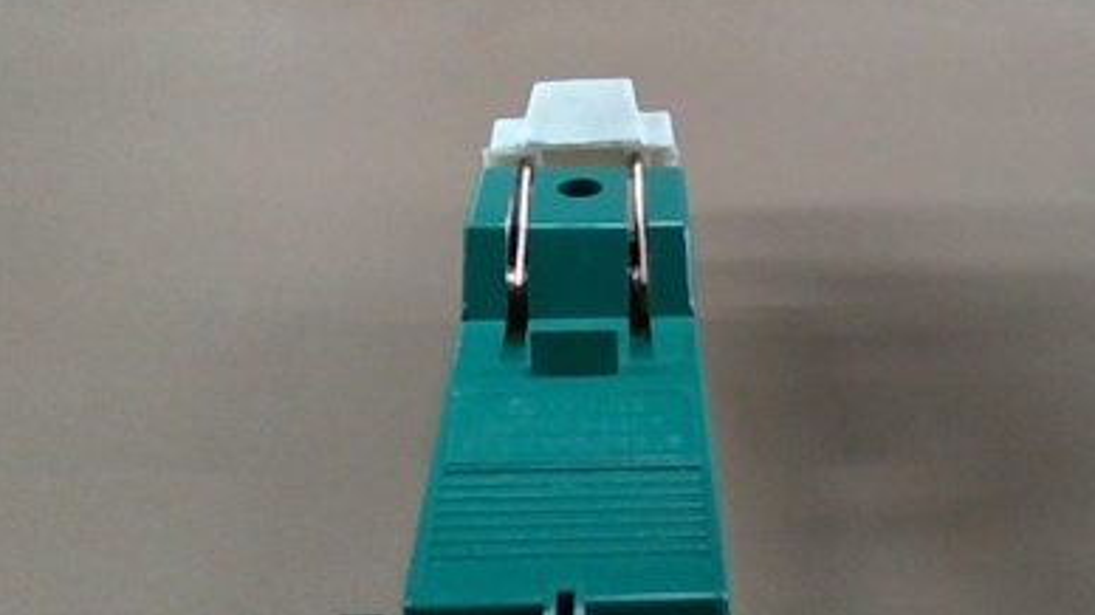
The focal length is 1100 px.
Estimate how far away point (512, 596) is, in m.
0.143
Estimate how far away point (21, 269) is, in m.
0.275
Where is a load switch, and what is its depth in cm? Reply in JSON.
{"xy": [574, 469], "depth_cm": 16.4}
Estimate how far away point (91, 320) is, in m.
0.256
